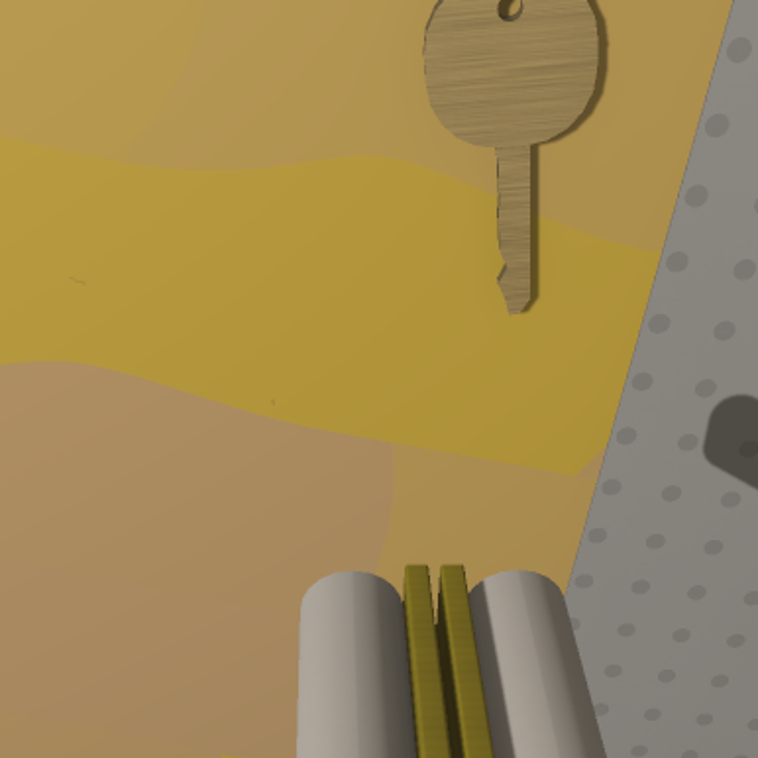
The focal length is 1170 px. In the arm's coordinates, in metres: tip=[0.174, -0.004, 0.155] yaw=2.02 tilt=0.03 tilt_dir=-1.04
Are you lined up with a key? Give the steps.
Key: at (511, 97)
Spot straight below the gripper: (404, 210)
Gap right in the picture ≈ 0.016 m
Gap up in the picture ≈ 0.021 m
Picture right, in the arm's axes = (cos(yaw), sin(yaw)) = (cos(2.02), sin(2.02)) = (-0.434, 0.901)
Picture up, in the arm's axes = (-sin(yaw), cos(yaw)) = (-0.901, -0.434)
Move = gap right × picture right + gap up × picture up = 0.016 × (-0.434, 0.901) + 0.021 × (-0.901, -0.434) = (-0.026, 0.005) m
Goal = tip + move = (0.174, -0.004) + (-0.026, 0.005) = (0.148, 0.001) m
Distance to move = √((-0.026)² + 0.005²) = 0.026 m
Lined up (within 0.02 m)? 0.026 ≥ 0.02, so no
